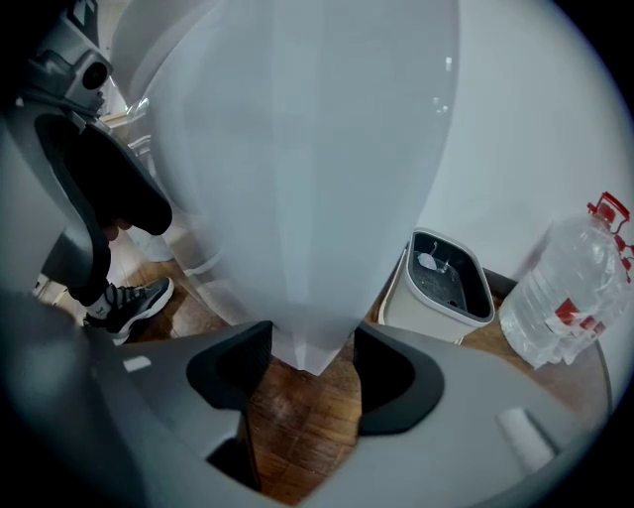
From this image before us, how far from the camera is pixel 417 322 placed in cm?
21.9

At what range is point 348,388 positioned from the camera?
0.722ft

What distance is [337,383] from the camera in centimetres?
22.7

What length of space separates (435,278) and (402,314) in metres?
0.133

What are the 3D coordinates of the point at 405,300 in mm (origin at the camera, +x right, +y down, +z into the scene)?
(160, 89, 241)

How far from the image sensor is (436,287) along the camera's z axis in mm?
275

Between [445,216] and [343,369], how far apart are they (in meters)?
0.433

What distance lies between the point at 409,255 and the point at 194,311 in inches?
19.73

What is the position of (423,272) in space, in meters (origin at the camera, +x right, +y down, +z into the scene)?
(0.247, 0.050, 0.304)

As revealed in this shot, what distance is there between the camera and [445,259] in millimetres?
318

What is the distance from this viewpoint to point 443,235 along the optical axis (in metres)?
0.332

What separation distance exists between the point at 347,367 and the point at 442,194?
0.444m

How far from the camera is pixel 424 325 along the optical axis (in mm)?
210

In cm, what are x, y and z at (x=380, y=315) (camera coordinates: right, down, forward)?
(14.5, 14.7, 31.2)

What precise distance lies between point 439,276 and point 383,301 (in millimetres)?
147

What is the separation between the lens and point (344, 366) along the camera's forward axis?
249mm

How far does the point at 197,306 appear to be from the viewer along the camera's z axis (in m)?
0.287

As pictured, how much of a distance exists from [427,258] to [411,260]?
4.16 inches
